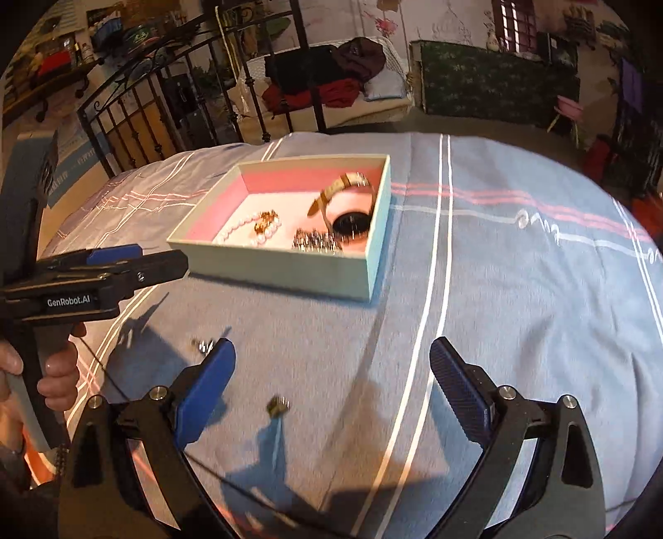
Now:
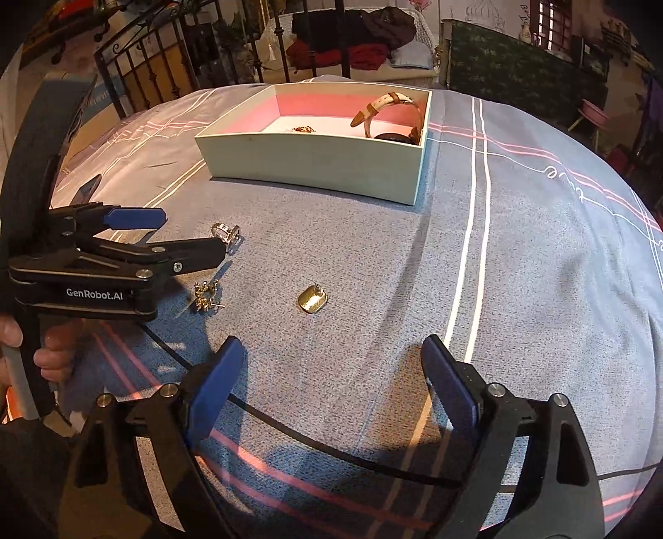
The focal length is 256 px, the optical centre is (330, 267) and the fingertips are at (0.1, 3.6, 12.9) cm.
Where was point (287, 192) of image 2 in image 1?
[254, 296]
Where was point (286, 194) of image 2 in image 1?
[252, 299]
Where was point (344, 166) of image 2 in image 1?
[299, 275]
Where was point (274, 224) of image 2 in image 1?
[243, 333]
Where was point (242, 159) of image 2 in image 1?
[210, 264]
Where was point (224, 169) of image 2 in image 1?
[197, 269]
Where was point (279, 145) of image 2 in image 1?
[242, 256]
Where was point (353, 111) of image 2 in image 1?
[315, 186]
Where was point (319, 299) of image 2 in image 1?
[282, 407]
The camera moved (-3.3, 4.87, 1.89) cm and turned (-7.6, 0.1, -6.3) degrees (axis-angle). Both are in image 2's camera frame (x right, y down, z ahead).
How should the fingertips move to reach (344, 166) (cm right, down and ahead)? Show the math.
In image 1: (299, 275)
Lens distortion: too large to triangulate
Estimated depth: about 17.1 cm
Right of the camera: about 1.0 cm
Down from the camera: about -7.1 cm
Offset = (right, down, depth) - fingertips = (1.0, -7.1, 17.1) - (0.1, 3.6, 12.9) = (0.9, -10.7, 4.2) cm
Between the fingers? no
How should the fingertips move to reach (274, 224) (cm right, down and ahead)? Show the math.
In image 1: (243, 333)
Lens distortion: too large to triangulate
Estimated depth: about 17.4 cm
Right of the camera: about -4.0 cm
Down from the camera: about -3.1 cm
Offset = (right, down, depth) - fingertips = (-4.0, -3.1, 17.4) - (0.1, 3.6, 12.9) = (-4.1, -6.7, 4.5) cm
Between the fingers? no
